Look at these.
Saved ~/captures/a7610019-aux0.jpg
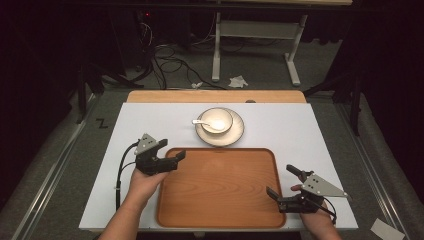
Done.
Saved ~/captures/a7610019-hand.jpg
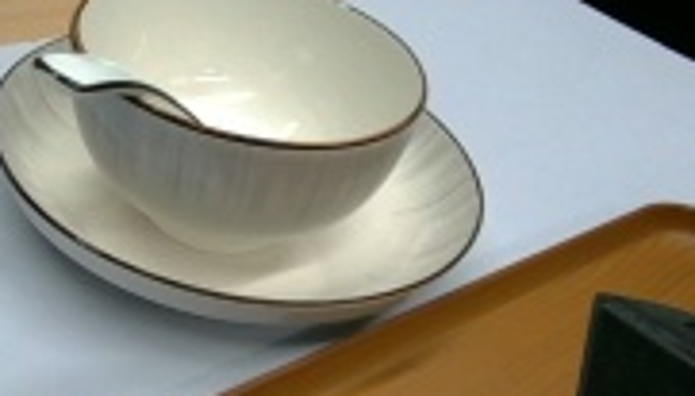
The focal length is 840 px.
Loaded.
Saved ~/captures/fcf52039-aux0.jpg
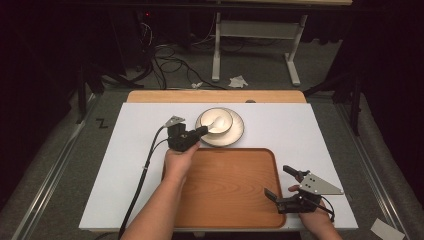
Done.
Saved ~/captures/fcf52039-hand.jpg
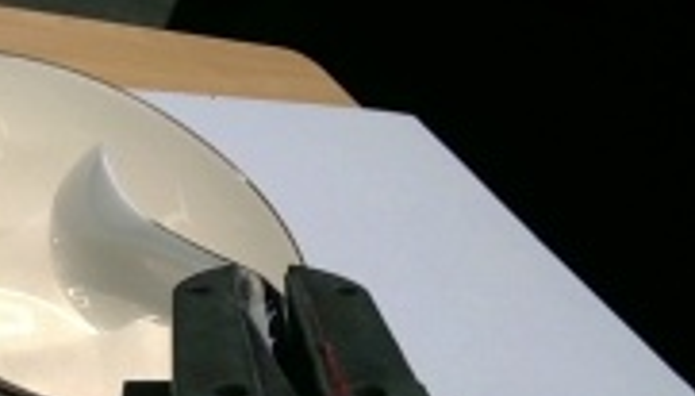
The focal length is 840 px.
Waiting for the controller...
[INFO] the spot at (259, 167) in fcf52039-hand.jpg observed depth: 36.1 cm
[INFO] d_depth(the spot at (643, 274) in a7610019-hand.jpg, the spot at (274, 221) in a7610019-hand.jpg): 8.9 cm
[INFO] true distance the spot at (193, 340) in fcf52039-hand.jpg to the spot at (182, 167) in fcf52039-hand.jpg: 12.5 cm
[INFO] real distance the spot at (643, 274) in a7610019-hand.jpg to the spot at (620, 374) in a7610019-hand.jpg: 28.9 cm
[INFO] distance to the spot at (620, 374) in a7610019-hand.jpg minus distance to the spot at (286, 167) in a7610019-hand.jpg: -16.9 cm
